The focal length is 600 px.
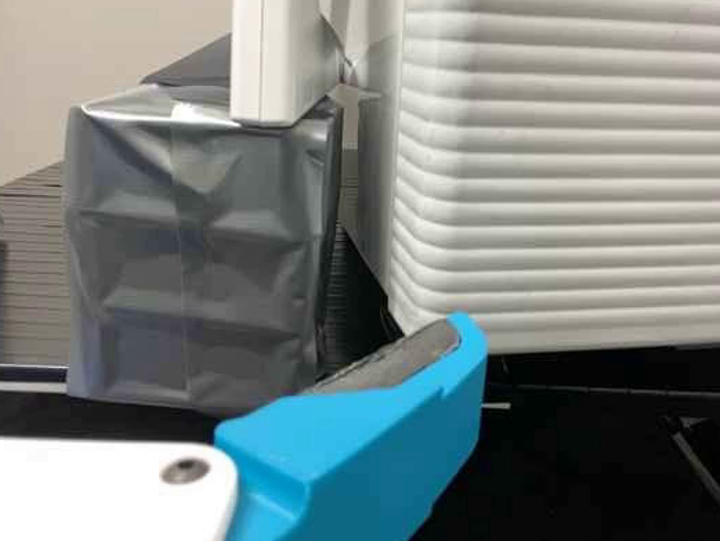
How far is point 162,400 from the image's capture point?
9.27 inches

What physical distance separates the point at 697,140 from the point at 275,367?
0.160 meters

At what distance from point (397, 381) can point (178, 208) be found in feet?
0.447

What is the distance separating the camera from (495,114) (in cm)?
17.3

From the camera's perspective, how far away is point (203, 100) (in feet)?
0.684

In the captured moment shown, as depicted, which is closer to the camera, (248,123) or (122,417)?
(248,123)

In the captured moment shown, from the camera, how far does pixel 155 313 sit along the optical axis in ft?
0.724

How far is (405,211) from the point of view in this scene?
20.2 cm

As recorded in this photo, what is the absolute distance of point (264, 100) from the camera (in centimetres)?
18.2

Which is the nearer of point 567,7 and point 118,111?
point 567,7

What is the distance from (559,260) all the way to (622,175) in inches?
1.27

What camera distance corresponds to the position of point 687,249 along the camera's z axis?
194mm

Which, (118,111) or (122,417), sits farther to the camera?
(122,417)

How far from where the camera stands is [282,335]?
221mm

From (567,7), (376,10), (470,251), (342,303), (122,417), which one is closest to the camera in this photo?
(567,7)

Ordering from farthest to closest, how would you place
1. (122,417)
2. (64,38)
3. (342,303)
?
(64,38) → (342,303) → (122,417)

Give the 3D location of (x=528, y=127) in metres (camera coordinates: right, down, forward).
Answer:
(0.050, -0.042, 0.175)

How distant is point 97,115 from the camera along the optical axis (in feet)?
0.636

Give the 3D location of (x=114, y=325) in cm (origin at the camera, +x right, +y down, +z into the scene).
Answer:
(-8.9, 2.0, 22.4)

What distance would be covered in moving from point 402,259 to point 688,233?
0.303ft

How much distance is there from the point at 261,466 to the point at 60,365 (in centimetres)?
23.9

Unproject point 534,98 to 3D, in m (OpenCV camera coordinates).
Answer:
(0.051, -0.050, 0.173)

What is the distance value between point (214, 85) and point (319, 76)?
0.161 feet
